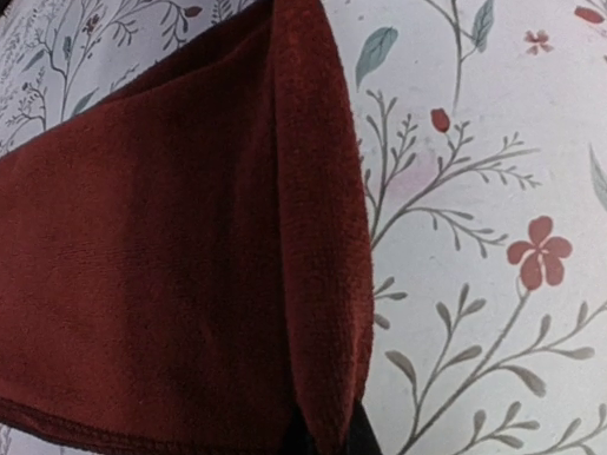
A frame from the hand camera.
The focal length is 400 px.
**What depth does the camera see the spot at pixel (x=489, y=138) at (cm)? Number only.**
10.4

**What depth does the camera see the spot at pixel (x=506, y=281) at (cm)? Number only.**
9.3

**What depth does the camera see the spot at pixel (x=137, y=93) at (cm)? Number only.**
15.4

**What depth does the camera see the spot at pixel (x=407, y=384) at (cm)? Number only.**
9.6

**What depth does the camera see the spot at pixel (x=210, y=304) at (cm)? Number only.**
11.6

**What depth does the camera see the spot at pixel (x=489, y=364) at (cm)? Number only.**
8.9

